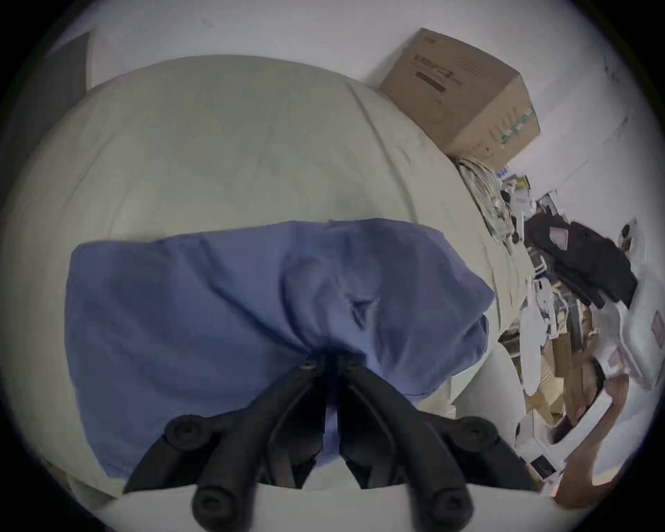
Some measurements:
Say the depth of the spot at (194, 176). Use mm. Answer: 157 millimetres
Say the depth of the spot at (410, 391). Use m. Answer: 0.138 metres
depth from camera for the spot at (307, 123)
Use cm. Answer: 27.6 centimetres
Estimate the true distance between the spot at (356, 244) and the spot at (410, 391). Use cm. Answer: 13.7 centimetres
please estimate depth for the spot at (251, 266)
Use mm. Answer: 128 millimetres
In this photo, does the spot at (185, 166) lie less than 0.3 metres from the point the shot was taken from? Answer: yes
